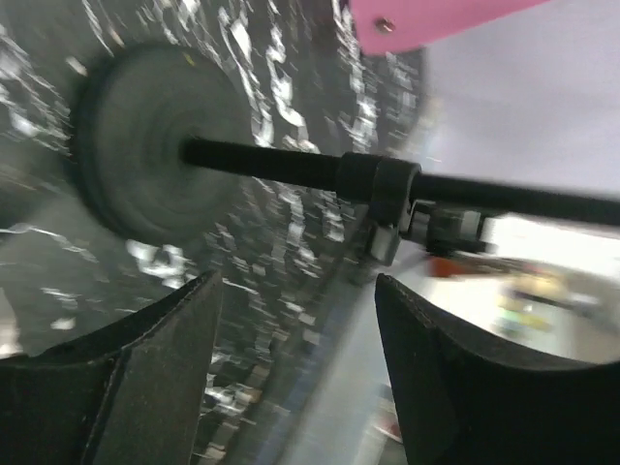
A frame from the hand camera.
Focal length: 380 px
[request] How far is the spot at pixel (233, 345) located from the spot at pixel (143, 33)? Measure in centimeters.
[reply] 23.2 cm or so.
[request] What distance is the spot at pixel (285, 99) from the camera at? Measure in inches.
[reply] 12.3 in from the camera.
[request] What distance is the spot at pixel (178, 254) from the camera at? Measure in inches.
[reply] Estimated at 9.7 in.
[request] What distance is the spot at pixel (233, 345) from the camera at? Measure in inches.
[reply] Its depth is about 12.4 in.
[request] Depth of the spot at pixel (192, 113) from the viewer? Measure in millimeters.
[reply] Approximately 234 mm.
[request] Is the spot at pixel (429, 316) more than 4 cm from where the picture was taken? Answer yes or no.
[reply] yes
